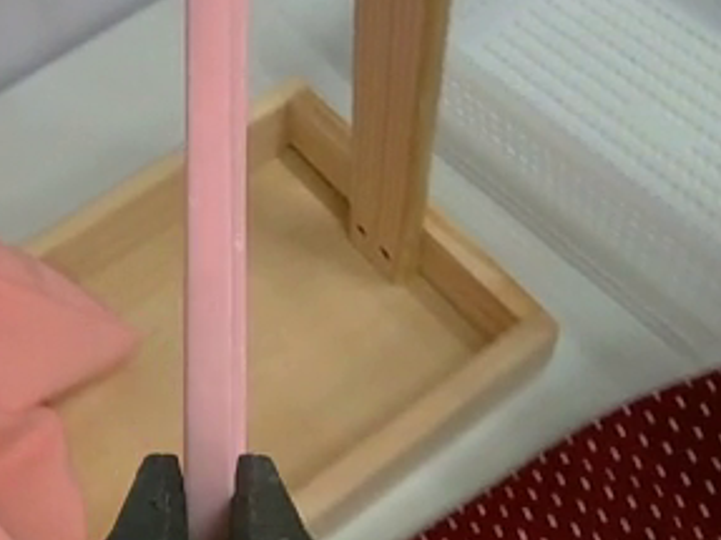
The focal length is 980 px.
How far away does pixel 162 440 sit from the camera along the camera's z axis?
55.0 centimetres

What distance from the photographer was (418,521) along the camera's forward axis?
1.741 feet

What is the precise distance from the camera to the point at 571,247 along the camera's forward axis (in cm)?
62.6

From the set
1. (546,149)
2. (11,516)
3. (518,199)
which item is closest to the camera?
(11,516)

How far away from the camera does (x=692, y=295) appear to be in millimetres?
556

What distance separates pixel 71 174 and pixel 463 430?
31.3 centimetres

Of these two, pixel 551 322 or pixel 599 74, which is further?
pixel 599 74

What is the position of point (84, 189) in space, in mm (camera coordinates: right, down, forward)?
(-185, -54, 649)

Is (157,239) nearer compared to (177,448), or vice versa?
(177,448)

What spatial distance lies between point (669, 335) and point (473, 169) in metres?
0.158

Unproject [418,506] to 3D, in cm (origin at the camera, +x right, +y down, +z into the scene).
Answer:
(3.1, 12.9, 53.5)

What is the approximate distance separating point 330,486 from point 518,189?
9.45 inches

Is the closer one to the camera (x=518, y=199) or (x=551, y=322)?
(x=551, y=322)

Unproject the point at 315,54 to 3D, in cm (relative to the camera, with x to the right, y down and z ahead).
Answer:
(-3.4, -15.2, 71.4)

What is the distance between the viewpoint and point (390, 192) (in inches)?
21.51

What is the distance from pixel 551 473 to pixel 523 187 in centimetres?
18.3

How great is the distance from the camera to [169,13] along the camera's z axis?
2.412 ft

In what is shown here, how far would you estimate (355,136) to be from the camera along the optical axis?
0.541 metres

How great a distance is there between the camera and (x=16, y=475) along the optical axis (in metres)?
0.507

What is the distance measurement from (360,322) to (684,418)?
18.5 centimetres

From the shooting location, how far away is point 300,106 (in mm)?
629

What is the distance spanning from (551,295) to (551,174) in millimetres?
80

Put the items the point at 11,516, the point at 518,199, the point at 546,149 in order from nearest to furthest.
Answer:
the point at 11,516 < the point at 546,149 < the point at 518,199
